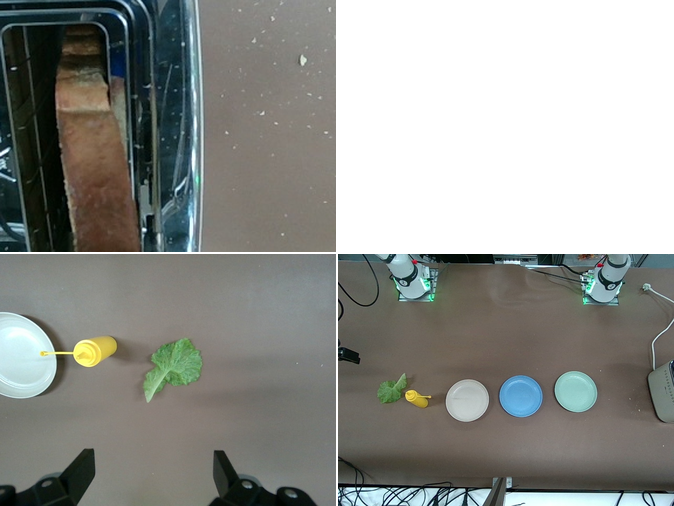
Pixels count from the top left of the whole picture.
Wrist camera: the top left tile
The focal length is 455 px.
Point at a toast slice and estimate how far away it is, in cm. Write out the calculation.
Location: (101, 198)
Endpoints: (69, 199), (133, 192)
Size in the image = √((133 − 69)² + (199 − 192)²) = 64 px
Physical size ≈ 2.0 cm
Distance from the camera = focal length × physical size ÷ size in the image = 455 × 2.0 ÷ 64 = 14.2 cm
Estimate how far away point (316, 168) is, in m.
0.38
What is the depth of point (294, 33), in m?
0.34
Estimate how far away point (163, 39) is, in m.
0.15
